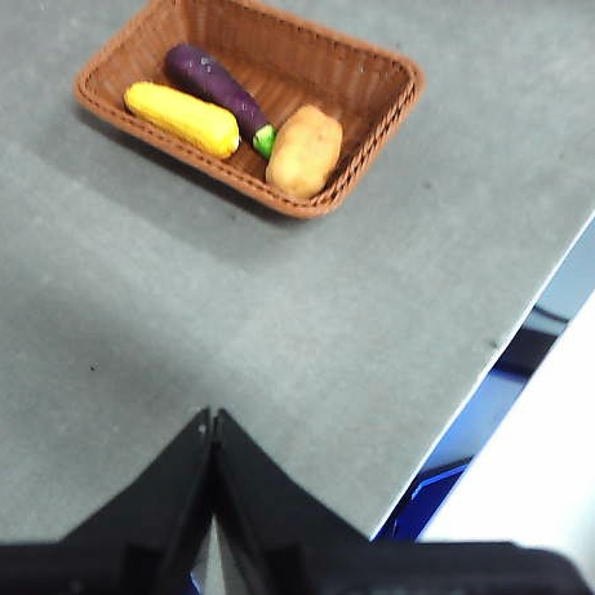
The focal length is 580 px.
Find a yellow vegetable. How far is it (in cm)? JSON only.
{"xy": [207, 125], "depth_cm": 52.8}
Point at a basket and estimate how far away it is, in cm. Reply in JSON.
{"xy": [289, 61], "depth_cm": 58.1}
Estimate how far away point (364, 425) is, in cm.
45.0
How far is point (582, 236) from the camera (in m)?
0.496
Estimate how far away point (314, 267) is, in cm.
51.2
